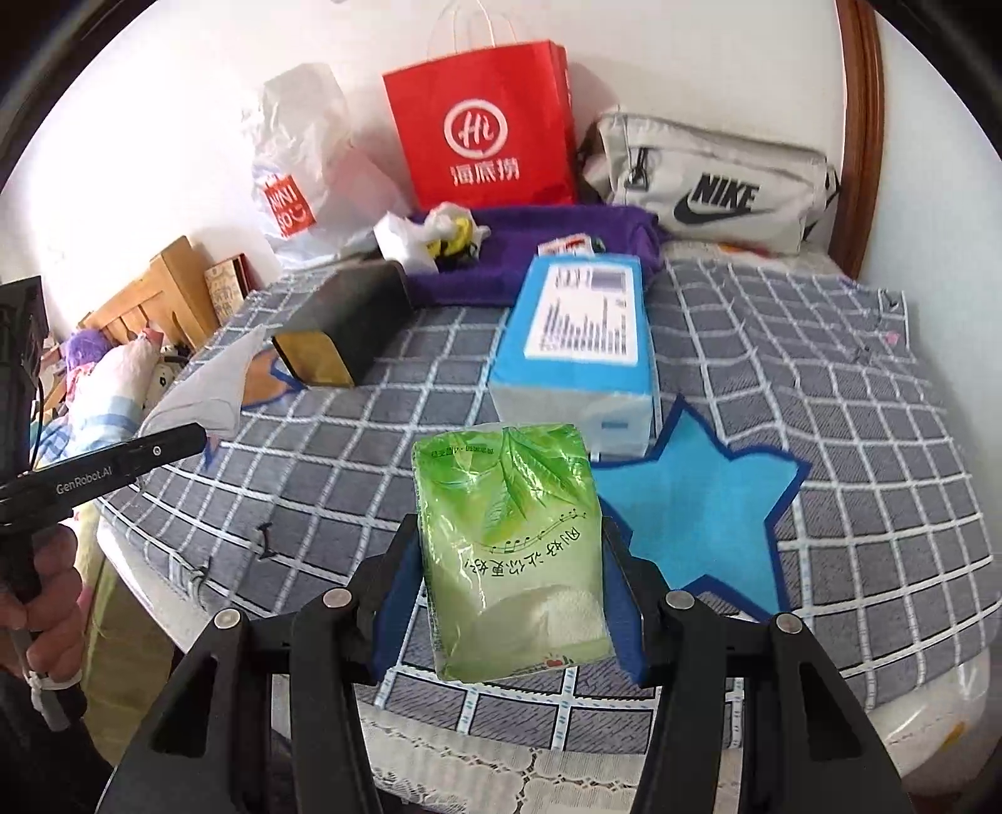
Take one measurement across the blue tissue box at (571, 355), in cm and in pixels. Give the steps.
Physical size ~ 8.7 cm
Edges: (496, 355), (650, 355)
Apparent size = 650 - 496 = 154 px
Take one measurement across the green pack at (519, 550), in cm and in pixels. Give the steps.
Physical size ~ 4.9 cm
Edges: (423, 561), (600, 541)
Apparent size = sqrt((600 - 423)**2 + (561 - 541)**2) = 178 px
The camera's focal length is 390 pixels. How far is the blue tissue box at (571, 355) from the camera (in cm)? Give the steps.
Distance from the camera = focal length * physical size / apparent size = 390 * 8.7 / 154 = 22.0 cm
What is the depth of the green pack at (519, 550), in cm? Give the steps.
Distance from the camera = focal length * physical size / apparent size = 390 * 4.9 / 178 = 10.7 cm
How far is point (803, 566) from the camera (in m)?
0.154
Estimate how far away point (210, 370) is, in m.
0.176
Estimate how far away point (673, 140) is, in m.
0.347
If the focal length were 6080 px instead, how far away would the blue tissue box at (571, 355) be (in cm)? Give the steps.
Distance from the camera = focal length * physical size / apparent size = 6080 * 8.7 / 154 = 343.5 cm
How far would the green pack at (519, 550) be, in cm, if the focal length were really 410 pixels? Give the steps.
Distance from the camera = focal length * physical size / apparent size = 410 * 4.9 / 178 = 11.3 cm
